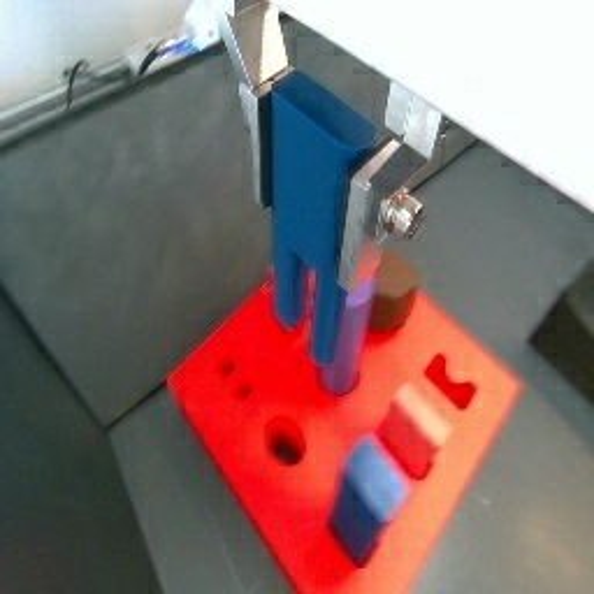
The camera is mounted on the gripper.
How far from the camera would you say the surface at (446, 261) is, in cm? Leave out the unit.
46.3

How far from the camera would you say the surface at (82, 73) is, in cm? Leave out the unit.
71.2

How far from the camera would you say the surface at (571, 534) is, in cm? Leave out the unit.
31.6

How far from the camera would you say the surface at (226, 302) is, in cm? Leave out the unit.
40.7

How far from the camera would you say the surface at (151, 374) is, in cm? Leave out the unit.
37.6

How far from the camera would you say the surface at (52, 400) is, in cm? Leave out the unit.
30.9

